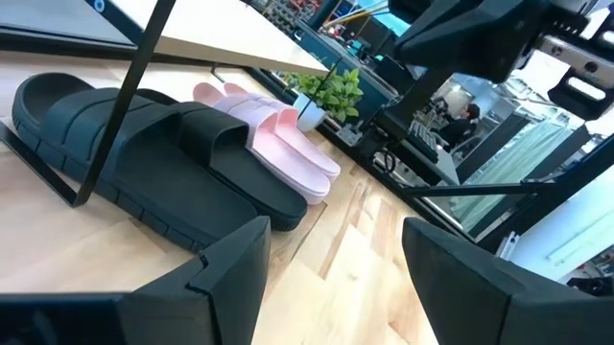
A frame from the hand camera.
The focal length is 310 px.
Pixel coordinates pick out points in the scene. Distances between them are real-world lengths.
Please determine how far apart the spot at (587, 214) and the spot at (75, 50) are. 3.953 m.
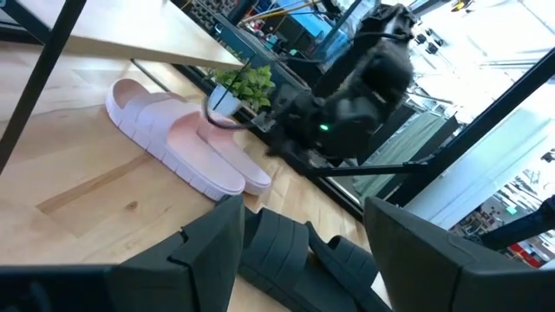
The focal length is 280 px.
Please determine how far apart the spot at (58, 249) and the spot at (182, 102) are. 0.277 m.
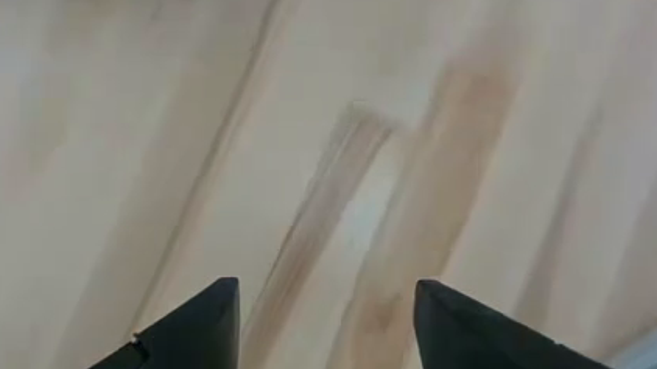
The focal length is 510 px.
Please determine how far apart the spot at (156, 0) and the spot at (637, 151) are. 0.328 m.
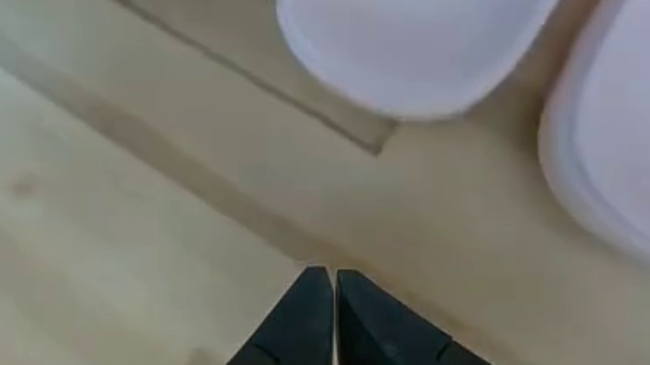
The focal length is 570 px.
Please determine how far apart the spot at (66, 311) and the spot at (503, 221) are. 0.159 m.
